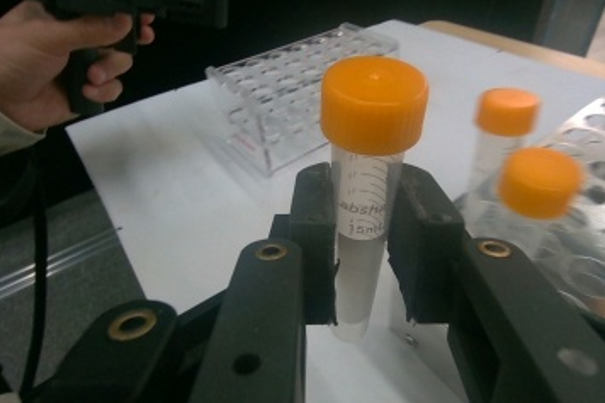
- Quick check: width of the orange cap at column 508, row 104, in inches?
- 0.7 in
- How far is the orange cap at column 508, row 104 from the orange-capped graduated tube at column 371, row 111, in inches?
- 3.6 in
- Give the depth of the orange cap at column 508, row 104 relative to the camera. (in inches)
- 5.2 in
